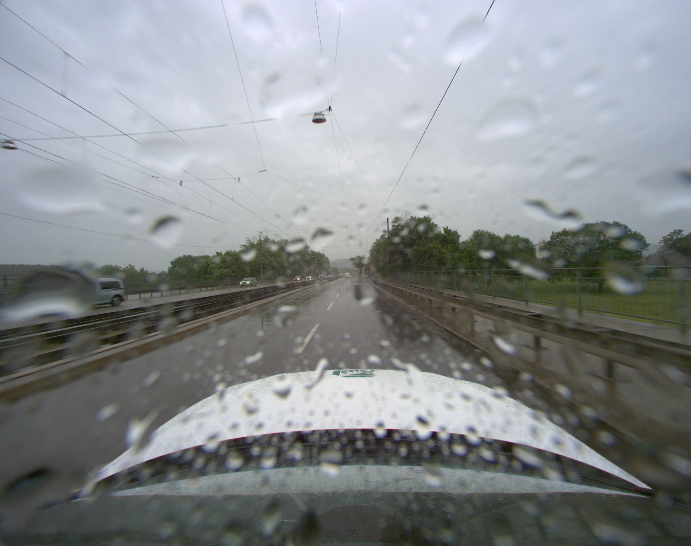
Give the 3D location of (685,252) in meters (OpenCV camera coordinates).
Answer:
(87.16, -4.90, 67.27)

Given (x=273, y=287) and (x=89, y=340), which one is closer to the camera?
(x=89, y=340)

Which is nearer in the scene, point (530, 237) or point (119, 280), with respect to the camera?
point (119, 280)

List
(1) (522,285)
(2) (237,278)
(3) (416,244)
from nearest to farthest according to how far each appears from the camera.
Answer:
(1) (522,285) → (3) (416,244) → (2) (237,278)

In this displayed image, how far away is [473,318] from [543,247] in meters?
66.1

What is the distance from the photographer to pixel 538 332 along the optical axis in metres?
4.21

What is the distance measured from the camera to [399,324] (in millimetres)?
7588

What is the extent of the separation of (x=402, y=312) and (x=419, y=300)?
132 inches

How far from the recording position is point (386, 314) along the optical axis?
369 inches

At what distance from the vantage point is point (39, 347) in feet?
18.7

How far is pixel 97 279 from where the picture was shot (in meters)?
15.1

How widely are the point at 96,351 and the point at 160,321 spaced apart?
4.12 meters

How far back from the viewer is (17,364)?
14.1ft

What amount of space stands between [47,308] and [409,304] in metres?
18.9

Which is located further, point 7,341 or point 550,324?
point 7,341

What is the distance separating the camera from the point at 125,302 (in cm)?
1735

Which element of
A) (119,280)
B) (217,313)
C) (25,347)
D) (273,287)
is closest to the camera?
(25,347)

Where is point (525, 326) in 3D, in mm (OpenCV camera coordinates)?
(3061, 944, 4514)

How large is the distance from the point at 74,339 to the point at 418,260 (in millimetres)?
35835

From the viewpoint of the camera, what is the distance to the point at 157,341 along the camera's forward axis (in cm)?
603

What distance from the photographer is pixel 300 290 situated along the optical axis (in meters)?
22.4

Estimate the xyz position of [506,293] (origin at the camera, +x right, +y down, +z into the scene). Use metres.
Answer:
(6.84, 0.94, 11.33)

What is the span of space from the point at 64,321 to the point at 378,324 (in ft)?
36.0
